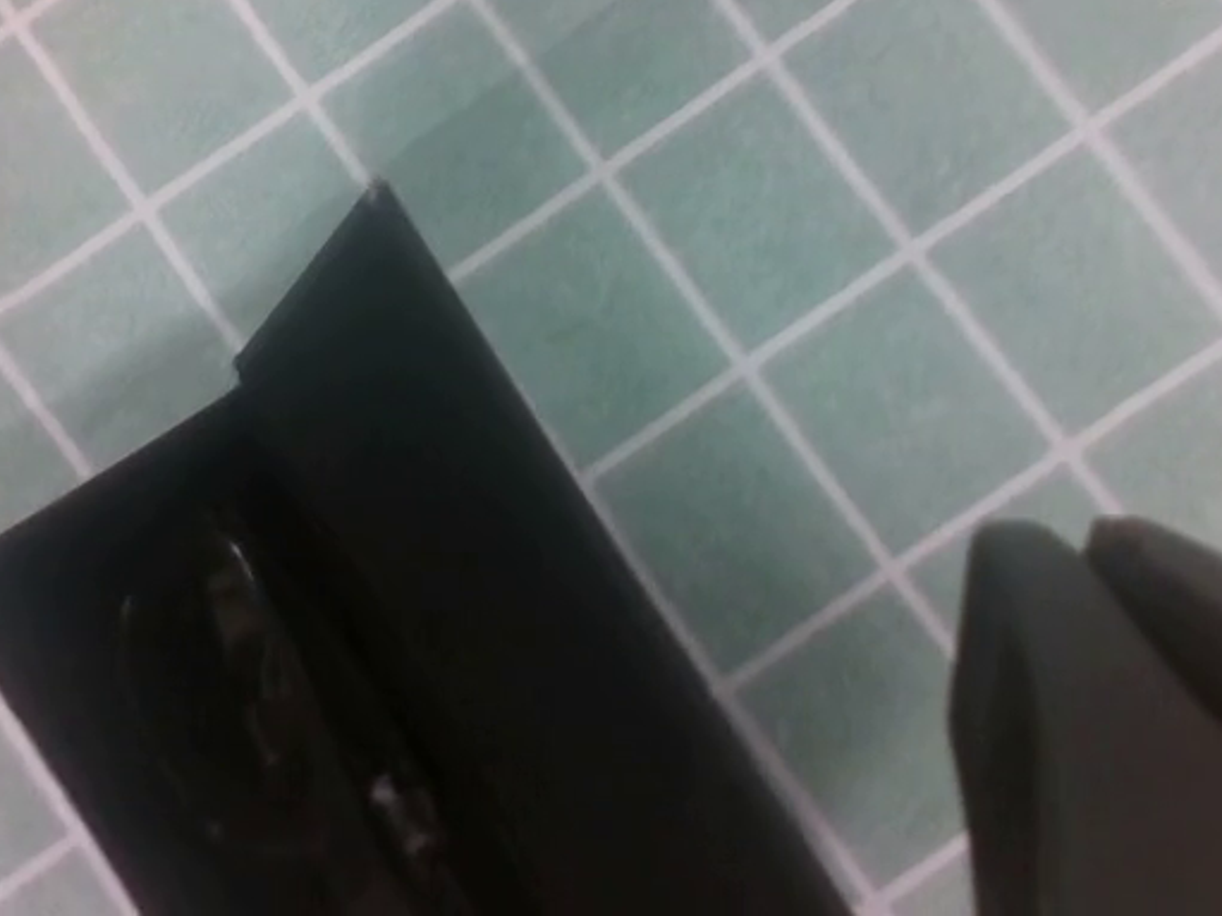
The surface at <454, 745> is 3 centimetres above the work surface.
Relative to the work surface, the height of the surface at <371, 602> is 3 centimetres.
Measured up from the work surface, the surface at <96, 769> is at 3 centimetres.
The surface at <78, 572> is 3 centimetres above the work surface.
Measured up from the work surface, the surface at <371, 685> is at 3 centimetres.
